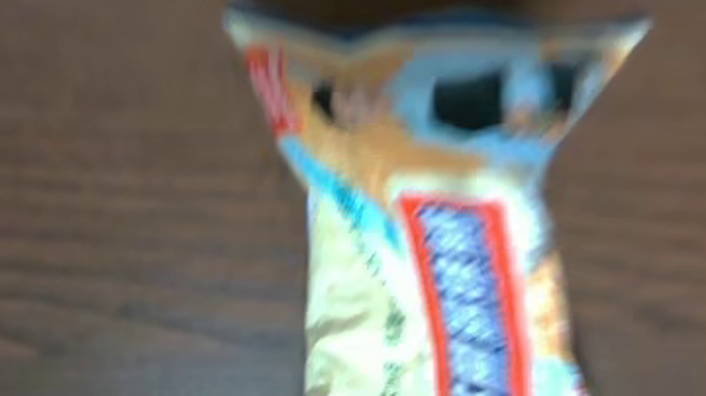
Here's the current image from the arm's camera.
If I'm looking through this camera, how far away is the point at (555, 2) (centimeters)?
Roughly 25.7 cm from the viewpoint.
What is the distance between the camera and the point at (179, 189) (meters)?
Roughly 0.253 m.
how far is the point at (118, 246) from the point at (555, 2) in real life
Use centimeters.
Best guess: 19.8 cm.
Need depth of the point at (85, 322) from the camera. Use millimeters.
253 mm, roughly.
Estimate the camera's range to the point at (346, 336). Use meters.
The camera is 0.250 m from the point at (346, 336).
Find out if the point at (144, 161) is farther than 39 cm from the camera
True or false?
false
